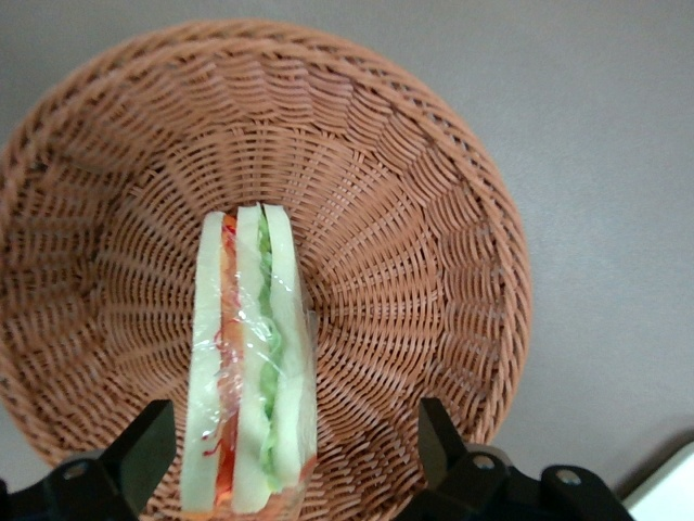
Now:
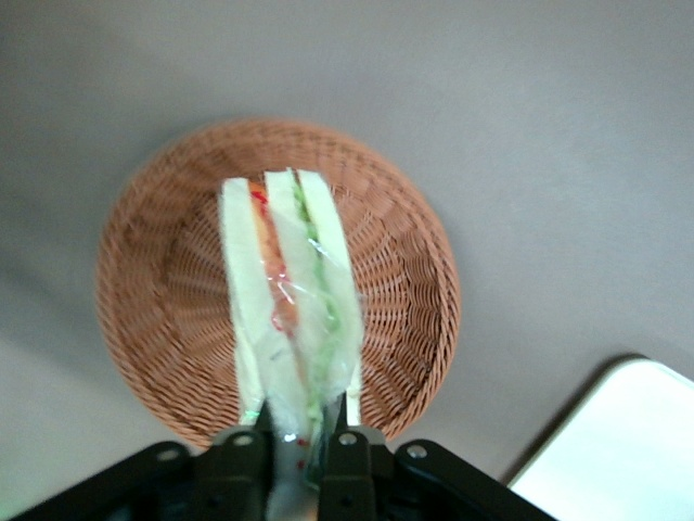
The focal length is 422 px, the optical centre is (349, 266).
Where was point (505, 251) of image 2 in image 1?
[579, 274]
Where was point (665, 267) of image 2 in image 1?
out of view
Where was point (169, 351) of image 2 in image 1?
[86, 362]
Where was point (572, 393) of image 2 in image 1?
[632, 472]
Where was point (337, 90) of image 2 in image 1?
[386, 15]
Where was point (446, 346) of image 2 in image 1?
[499, 400]
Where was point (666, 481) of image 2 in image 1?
out of view
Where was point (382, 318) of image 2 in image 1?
[402, 348]
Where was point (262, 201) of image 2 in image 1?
moved
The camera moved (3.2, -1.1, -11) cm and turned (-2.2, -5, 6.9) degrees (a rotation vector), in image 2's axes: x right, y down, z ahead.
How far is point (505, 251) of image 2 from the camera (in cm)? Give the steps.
Same point in image 1: (579, 274)
Lens distortion: small
With the camera's turn undone = (579, 274) rotated by (2.2, 5, -6.9) degrees = (628, 226)
Disparity in x = 628 − 505 = 123 px
Pixels from centre = 628 − 349 = 279 px
Depth = (focal length × move right − pixels from centre × move ahead) ÷ disparity = (422 × 3.2 − 279 × (-11)) ÷ 123 = (1350.4 − (-3069)) ÷ 123 = 4419.4 ÷ 123 = 35.9 cm
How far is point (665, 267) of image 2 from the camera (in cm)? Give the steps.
Same point in image 1: out of view, so can't triangulate
Depth ≈ 35.2 cm
